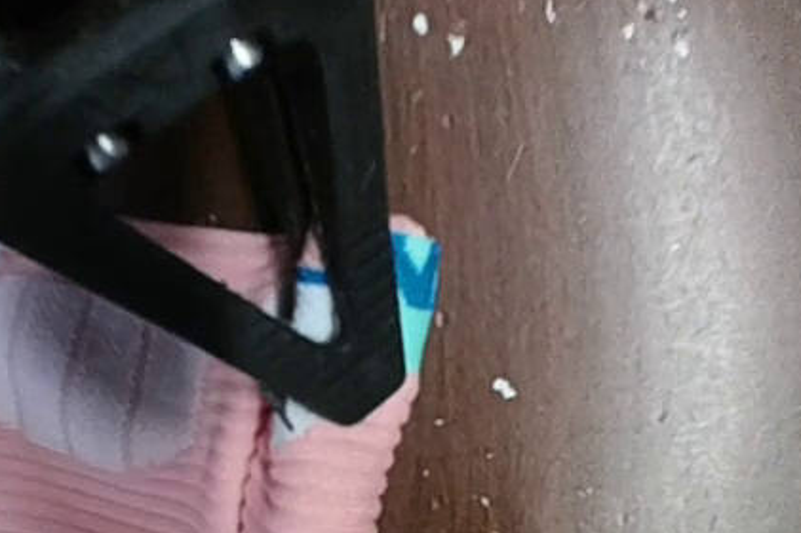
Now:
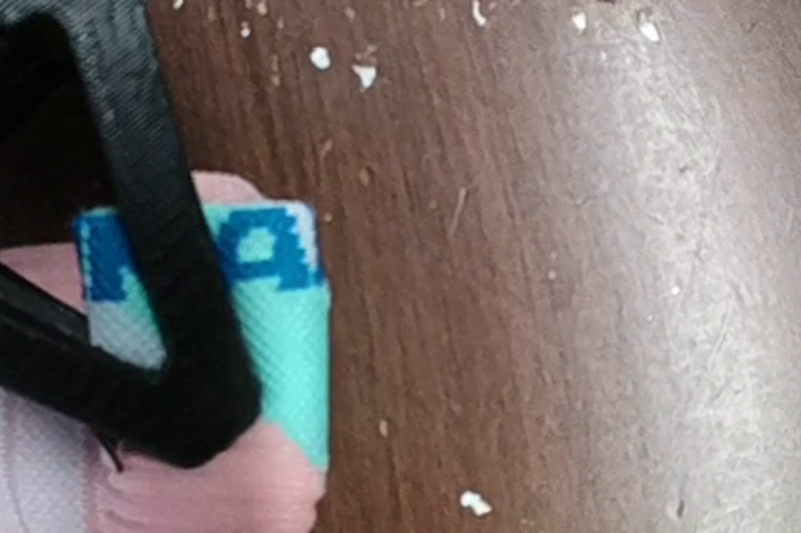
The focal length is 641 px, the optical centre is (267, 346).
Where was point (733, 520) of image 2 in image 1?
[703, 434]
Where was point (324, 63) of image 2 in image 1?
[423, 29]
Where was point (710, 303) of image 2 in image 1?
[701, 261]
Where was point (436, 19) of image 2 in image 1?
[516, 10]
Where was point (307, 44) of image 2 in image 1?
[411, 11]
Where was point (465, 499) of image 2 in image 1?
[496, 384]
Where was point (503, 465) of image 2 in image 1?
[529, 360]
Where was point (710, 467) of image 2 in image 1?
[688, 388]
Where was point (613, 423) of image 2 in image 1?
[617, 340]
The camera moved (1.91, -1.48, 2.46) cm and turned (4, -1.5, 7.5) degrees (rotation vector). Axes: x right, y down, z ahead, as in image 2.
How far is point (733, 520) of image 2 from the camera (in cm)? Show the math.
Same point in image 1: (703, 434)
Lens distortion: too large to triangulate
Estimated depth ≈ 8.4 cm
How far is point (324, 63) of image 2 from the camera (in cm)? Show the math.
Same point in image 1: (423, 29)
Lens distortion: too large to triangulate
Estimated depth ≈ 10.9 cm
